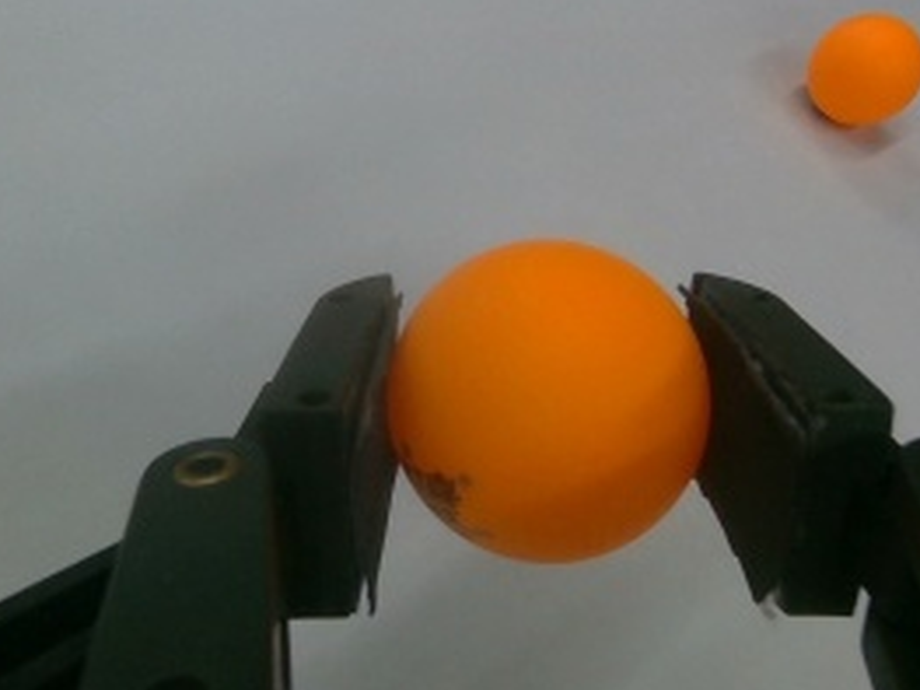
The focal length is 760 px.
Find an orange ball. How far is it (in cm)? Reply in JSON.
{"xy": [547, 390], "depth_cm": 7.6}
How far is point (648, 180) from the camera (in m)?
0.253
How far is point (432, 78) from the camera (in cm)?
25.9
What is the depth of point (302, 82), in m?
0.245
